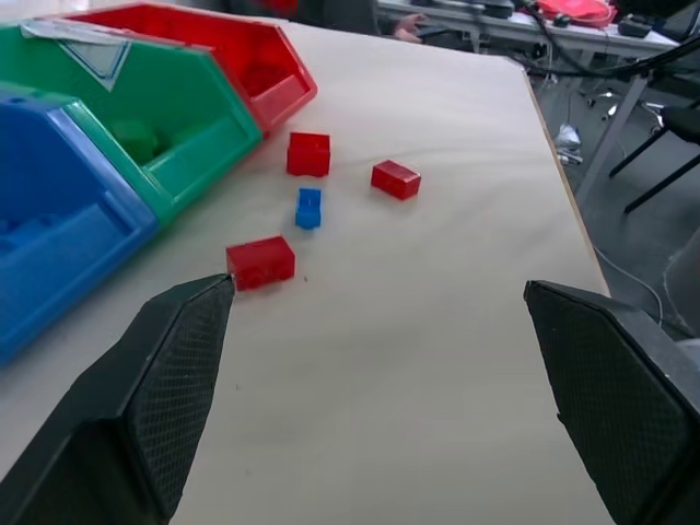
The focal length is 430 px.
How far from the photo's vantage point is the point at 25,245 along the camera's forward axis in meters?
0.169

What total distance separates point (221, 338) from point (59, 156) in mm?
171

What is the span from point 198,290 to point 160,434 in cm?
2.9

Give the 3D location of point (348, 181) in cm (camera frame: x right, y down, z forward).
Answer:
(-0.1, -6.3, 32.5)

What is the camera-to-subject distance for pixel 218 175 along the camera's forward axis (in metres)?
0.265

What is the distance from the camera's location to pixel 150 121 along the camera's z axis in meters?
0.316

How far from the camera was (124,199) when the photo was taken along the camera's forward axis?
8.04 inches

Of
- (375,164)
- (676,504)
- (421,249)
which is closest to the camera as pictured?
(676,504)

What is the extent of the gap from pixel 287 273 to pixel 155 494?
0.171 metres

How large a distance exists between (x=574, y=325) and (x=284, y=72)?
372 mm

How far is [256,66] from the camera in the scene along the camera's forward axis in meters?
0.397

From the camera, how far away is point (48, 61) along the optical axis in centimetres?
30.6

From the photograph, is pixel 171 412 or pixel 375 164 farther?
pixel 375 164

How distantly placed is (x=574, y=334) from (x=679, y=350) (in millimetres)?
17

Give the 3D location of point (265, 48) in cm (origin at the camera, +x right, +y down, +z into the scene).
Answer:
(-7.7, -19.6, 39.0)

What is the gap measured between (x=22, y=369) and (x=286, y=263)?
0.123m

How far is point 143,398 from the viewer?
5.9 centimetres

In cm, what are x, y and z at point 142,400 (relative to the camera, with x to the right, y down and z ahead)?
(-2.9, 1.9, 5.9)

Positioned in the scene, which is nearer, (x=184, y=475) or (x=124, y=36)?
(x=184, y=475)

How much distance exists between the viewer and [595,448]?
74 mm

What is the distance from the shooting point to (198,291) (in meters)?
0.083

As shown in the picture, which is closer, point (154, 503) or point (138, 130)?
point (154, 503)

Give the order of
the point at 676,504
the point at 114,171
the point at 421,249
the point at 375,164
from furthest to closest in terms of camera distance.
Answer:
the point at 375,164 > the point at 421,249 > the point at 114,171 > the point at 676,504
